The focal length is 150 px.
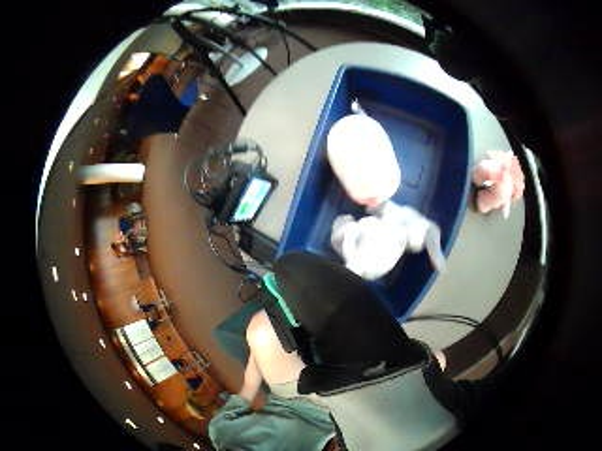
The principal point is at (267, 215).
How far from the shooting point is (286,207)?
1.179 feet

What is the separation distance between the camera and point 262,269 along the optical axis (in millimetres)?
393
